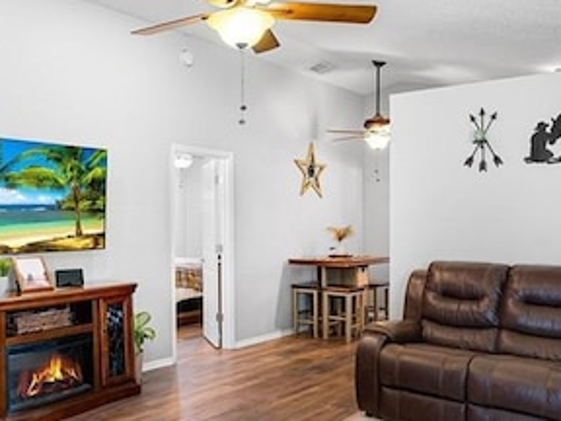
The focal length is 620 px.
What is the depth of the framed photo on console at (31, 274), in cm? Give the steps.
Endpoints: (14, 274), (51, 274)
Real span ≈ 27.9 cm
Span in the image = 51 - 14 = 37 px
Depth = focal length × real span / span in the image = 620 × 27.9 / 37 = 467.5 cm
